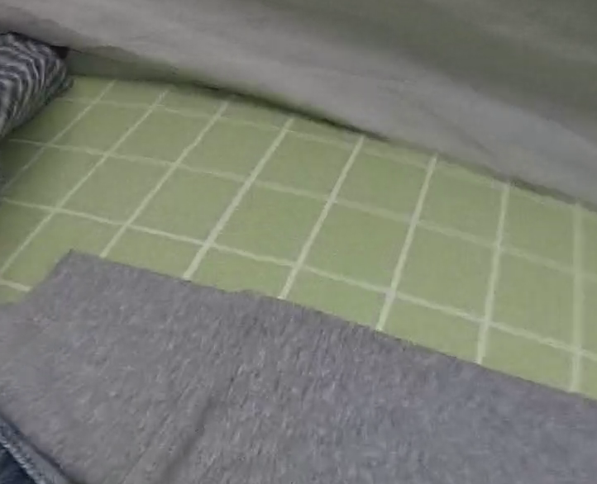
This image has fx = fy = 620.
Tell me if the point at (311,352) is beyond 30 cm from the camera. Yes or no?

No

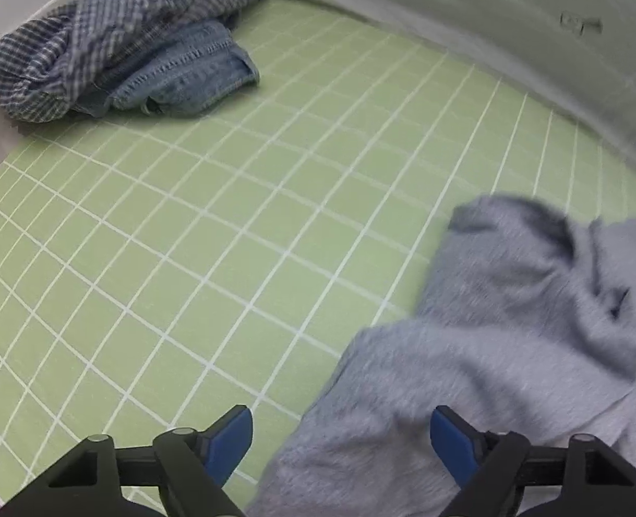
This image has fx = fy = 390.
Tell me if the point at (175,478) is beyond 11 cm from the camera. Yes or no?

No

